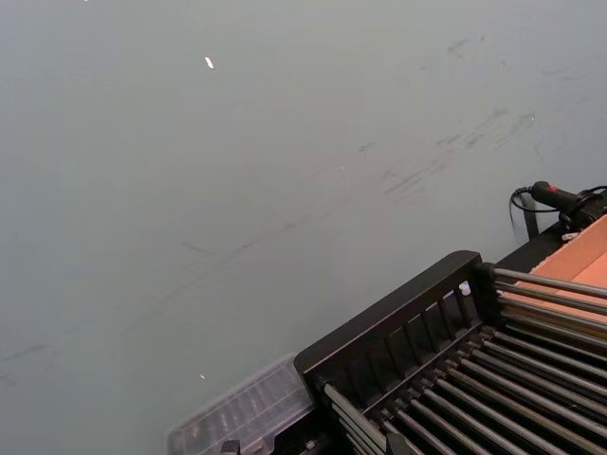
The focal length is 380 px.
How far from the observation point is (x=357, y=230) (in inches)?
19.12

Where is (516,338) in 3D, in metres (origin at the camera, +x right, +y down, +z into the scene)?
(0.215, 0.114, 0.383)

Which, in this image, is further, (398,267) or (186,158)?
(398,267)

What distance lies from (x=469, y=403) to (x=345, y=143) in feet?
0.976

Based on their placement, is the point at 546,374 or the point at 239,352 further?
the point at 239,352

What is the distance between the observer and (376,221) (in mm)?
493

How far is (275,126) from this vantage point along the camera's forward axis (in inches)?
15.85

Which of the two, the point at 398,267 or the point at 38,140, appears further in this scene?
the point at 398,267

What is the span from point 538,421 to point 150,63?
0.448 meters

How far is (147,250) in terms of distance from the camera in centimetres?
40.4

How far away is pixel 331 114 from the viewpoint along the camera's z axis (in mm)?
423

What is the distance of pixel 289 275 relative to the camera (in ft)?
1.532

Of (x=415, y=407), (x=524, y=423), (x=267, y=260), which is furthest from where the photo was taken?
(x=267, y=260)

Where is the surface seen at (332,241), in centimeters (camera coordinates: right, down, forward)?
(3.2, 1.7, 47.6)

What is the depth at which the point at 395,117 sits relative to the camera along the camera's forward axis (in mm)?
460

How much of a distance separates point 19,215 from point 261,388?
1.047 feet

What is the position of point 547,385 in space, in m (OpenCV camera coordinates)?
(0.206, 0.135, 0.319)

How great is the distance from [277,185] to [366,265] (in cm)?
17.0

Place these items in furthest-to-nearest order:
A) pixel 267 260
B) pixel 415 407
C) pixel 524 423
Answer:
pixel 267 260 > pixel 415 407 > pixel 524 423

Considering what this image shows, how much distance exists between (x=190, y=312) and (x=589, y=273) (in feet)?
1.494

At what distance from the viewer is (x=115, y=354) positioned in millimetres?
425

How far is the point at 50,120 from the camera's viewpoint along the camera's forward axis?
0.338 m

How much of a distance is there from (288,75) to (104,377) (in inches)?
15.55
